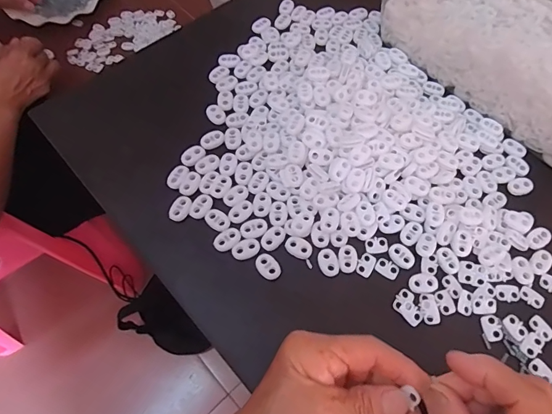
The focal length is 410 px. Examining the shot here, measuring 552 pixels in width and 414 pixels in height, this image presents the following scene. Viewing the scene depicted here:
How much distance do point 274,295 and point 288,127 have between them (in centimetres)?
15.2

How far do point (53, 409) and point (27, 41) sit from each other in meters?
0.969

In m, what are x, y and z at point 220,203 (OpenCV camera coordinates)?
(-0.046, -0.004, 0.356)

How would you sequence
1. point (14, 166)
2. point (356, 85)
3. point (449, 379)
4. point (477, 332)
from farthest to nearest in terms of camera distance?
point (14, 166) → point (356, 85) → point (477, 332) → point (449, 379)

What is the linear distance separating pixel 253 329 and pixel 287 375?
8.9cm

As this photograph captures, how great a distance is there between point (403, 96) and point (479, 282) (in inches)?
7.33

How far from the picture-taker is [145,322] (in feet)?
3.345

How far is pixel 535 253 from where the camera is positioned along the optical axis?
320 mm

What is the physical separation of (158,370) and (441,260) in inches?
39.58

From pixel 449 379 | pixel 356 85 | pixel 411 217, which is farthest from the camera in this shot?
pixel 356 85

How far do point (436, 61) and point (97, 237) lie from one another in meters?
0.765

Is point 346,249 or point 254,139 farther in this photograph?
point 254,139

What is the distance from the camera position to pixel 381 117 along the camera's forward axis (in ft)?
1.190

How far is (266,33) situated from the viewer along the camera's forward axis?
17.45 inches

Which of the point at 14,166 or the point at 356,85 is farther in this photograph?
the point at 14,166

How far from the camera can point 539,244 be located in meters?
0.322

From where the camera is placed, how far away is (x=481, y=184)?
0.348 meters

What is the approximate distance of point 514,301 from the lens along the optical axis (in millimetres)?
307

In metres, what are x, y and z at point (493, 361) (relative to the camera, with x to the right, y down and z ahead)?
(0.112, 0.079, 0.201)

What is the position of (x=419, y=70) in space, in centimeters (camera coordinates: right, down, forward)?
(14.8, -14.0, 40.2)

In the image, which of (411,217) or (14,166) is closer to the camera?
(411,217)

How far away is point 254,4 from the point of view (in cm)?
50.9

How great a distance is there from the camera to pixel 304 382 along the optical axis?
0.225 meters
